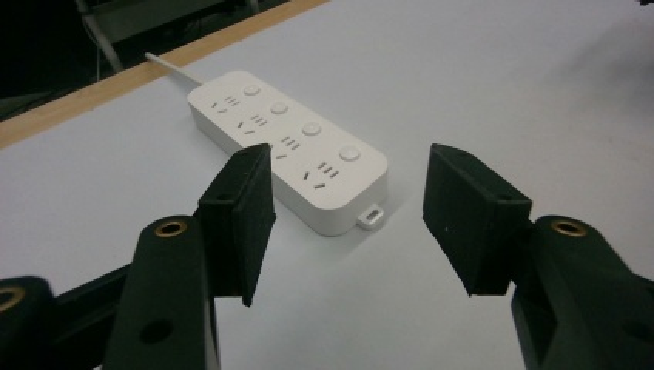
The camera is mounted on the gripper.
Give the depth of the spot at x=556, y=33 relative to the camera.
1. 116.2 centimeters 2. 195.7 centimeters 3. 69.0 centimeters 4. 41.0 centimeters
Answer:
4. 41.0 centimeters
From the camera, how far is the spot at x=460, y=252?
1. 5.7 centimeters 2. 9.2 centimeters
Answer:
2. 9.2 centimeters
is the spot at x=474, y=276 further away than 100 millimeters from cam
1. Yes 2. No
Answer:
2. No
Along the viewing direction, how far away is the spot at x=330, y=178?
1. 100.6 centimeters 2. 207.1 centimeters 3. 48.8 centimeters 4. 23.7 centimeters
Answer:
4. 23.7 centimeters
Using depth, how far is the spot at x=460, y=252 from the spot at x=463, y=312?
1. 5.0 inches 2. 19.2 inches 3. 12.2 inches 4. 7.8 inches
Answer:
1. 5.0 inches
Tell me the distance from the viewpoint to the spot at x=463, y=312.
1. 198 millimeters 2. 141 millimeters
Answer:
1. 198 millimeters
